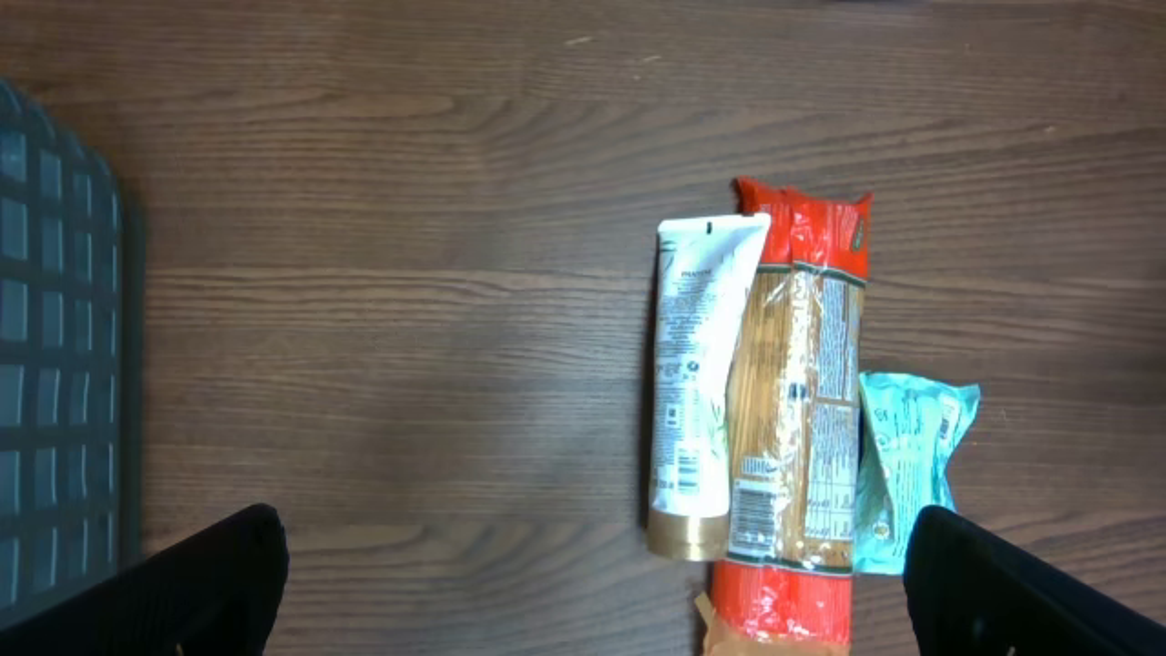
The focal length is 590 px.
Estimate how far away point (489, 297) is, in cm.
39.0
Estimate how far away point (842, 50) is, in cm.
43.5
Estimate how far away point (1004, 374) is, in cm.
41.4
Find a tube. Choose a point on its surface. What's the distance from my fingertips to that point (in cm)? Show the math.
Where the fingertips would meet: pixel (581, 539), depth ≈ 9.5 cm
Tube: pixel (711, 246), depth ≈ 37.3 cm
Ahead = object depth - fingertip depth = 37.3 - 9.5 = 27.8 cm
Right of the fingertips ≈ 7.9 cm
Down from the fingertips ≈ -8.6 cm
Straight-line distance = √(ahead² + right² + down²) = √(27.8² + 7.9² + (-8.6)²) = 30.2 cm
